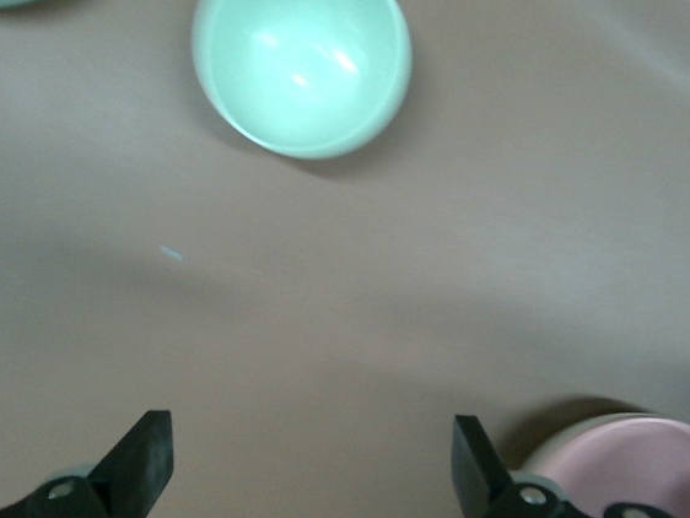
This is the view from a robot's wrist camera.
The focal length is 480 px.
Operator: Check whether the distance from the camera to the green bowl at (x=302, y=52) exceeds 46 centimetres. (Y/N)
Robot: N
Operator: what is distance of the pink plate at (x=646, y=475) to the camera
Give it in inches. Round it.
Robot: Close to 15 inches.
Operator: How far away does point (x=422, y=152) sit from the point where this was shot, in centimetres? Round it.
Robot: Close to 37 centimetres.
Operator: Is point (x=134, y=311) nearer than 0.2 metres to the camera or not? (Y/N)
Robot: N
